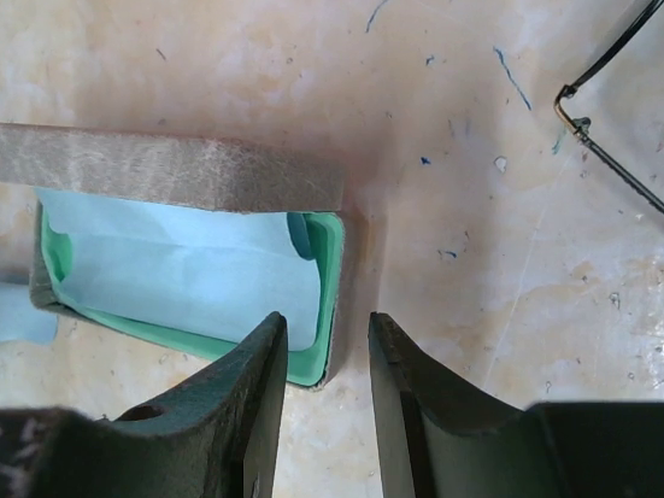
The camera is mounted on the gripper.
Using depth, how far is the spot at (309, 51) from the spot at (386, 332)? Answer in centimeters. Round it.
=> Close to 12 centimeters.
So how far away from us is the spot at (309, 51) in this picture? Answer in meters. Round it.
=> I'd say 0.19 meters.
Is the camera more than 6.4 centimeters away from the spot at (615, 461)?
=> nope
